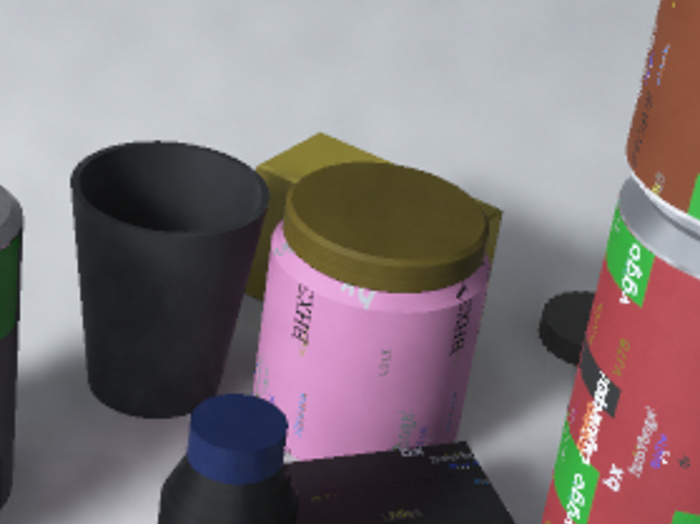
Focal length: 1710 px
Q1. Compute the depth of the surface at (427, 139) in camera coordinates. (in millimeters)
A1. 956 mm.

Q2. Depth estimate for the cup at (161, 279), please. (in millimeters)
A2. 665 mm.

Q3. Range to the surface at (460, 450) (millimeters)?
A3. 665 mm.

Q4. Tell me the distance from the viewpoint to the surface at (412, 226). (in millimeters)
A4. 661 mm.

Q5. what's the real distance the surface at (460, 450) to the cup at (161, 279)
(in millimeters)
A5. 130 mm.

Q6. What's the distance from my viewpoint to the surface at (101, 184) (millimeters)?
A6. 704 mm.

